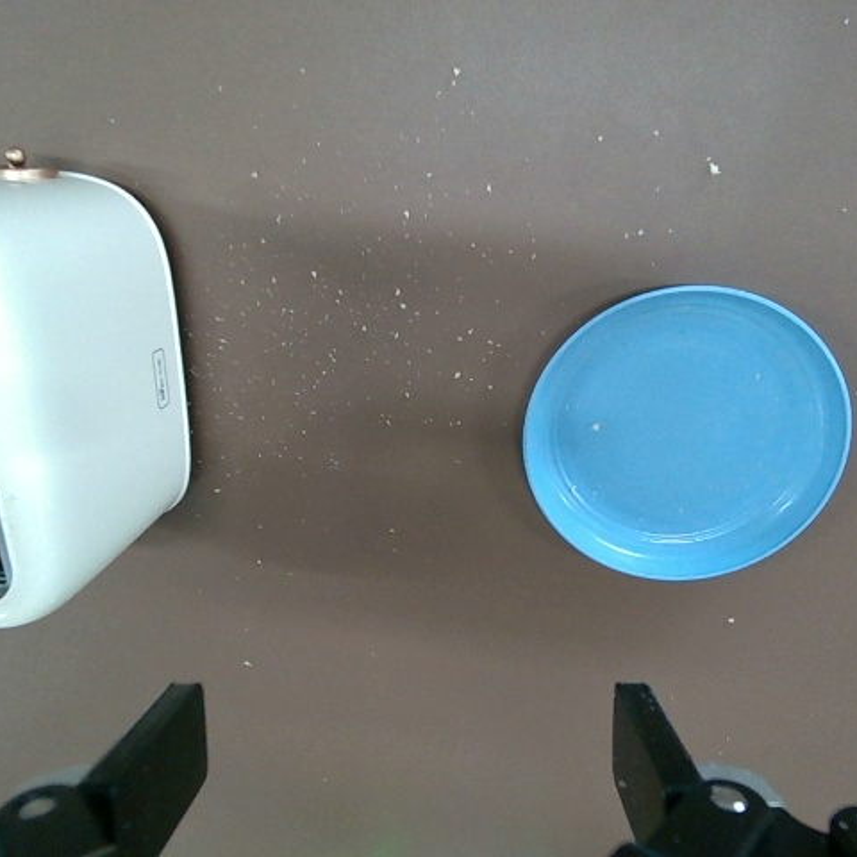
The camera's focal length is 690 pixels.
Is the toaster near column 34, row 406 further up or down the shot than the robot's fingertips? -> Up
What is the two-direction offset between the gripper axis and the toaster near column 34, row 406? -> Left 18.6 centimeters, up 6.2 centimeters
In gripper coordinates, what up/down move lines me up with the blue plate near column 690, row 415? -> Up 5.1 centimeters
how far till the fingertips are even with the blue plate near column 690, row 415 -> About 28.1 centimeters
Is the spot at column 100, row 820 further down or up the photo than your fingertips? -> Down
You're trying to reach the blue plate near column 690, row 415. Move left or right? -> Right
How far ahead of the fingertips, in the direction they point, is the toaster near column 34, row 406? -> About 16.1 centimeters
